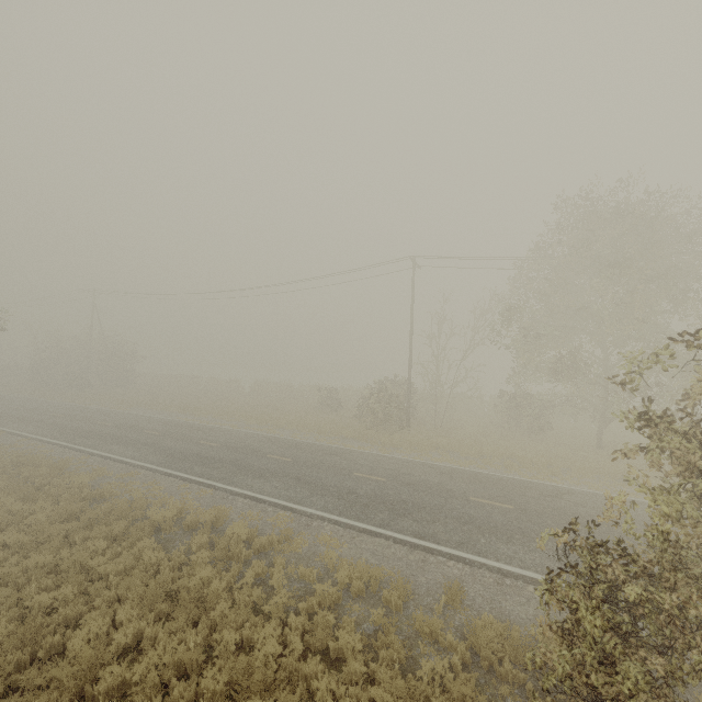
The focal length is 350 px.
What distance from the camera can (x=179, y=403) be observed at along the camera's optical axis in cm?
3384

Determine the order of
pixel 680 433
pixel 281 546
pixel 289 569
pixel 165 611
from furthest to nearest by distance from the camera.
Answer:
pixel 281 546, pixel 289 569, pixel 165 611, pixel 680 433

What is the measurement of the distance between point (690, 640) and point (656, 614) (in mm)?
688

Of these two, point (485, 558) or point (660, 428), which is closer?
point (660, 428)

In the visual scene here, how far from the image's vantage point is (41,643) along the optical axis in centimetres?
693

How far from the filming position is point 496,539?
35.1ft

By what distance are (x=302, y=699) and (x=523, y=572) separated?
20.4 feet

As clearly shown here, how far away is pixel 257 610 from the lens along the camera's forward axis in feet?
26.9

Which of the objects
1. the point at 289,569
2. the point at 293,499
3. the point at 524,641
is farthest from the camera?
the point at 293,499

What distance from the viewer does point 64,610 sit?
302 inches

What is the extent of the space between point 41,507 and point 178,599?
787cm

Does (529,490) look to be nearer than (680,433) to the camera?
No

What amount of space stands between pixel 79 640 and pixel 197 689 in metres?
2.73

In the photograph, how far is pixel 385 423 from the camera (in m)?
24.4

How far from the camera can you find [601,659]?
4820 millimetres

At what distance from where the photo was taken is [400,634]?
7422 mm

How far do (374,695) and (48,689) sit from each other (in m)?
5.76

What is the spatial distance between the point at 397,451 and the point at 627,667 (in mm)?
15379

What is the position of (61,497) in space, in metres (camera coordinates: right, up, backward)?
(-11.18, -5.66, -13.58)

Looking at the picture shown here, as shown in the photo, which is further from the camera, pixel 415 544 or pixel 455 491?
pixel 455 491

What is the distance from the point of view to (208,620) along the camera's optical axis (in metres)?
7.71

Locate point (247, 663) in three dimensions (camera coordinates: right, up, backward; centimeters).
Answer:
(-195, -587, -661)
